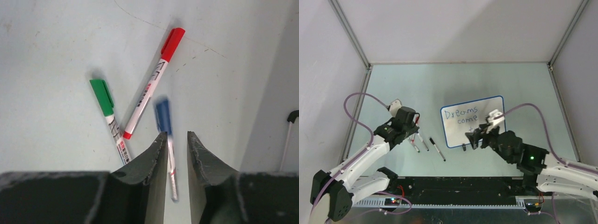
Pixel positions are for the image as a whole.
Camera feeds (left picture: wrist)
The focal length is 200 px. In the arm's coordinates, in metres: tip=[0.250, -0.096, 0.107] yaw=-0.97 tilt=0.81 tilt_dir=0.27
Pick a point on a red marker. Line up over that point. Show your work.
Red marker: at (153, 84)
Spot straight below the gripper: (152, 118)
Offset right in the image ≈ 0.001 m
Offset up in the image ≈ 0.042 m
Image right, in the arm's axes = (cos(yaw), sin(yaw)) = (cos(-0.97), sin(-0.97)) = (0.565, -0.825)
Image up, in the arm's axes = (-sin(yaw), cos(yaw)) = (0.825, 0.565)
Move = offset right · image right + offset up · image up = 0.001 · (0.565, -0.825) + 0.042 · (0.825, 0.565) = (0.035, 0.023) m
Goal = tip + move = (0.250, -0.096) + (0.035, 0.023) = (0.285, -0.073) m
Distance to move = √(0.035² + 0.023²) = 0.042 m
Lined up already (within 0.02 m)? 0.042 ≥ 0.02, so no
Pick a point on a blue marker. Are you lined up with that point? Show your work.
Blue marker: at (163, 114)
Spot straight below the gripper: (152, 118)
Offset right in the image ≈ 0.015 m
Offset up in the image ≈ 0.004 m
Image right, in the arm's axes = (cos(yaw), sin(yaw)) = (cos(-0.97), sin(-0.97)) = (0.565, -0.825)
Image up, in the arm's axes = (-sin(yaw), cos(yaw)) = (0.825, 0.565)
Move = offset right · image right + offset up · image up = 0.015 · (0.565, -0.825) + 0.004 · (0.825, 0.565) = (0.012, -0.010) m
Goal = tip + move = (0.250, -0.096) + (0.012, -0.010) = (0.262, -0.106) m
Distance to move = √(0.012² + (-0.010)²) = 0.016 m
Lined up (within 0.02 m)? 0.016 < 0.02, so yes
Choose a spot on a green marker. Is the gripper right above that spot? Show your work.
Green marker: at (104, 98)
Spot straight below the gripper: (152, 118)
Offset right in the image ≈ -0.053 m
Offset up in the image ≈ 0.027 m
Image right, in the arm's axes = (cos(yaw), sin(yaw)) = (cos(-0.97), sin(-0.97)) = (0.565, -0.825)
Image up, in the arm's axes = (-sin(yaw), cos(yaw)) = (0.825, 0.565)
Move = offset right · image right + offset up · image up = -0.053 · (0.565, -0.825) + 0.027 · (0.825, 0.565) = (-0.008, 0.059) m
Goal = tip + move = (0.250, -0.096) + (-0.008, 0.059) = (0.242, -0.037) m
Distance to move = √((-0.008)² + 0.059²) = 0.060 m
Lined up (within 0.02 m)? 0.060 ≥ 0.02, so no
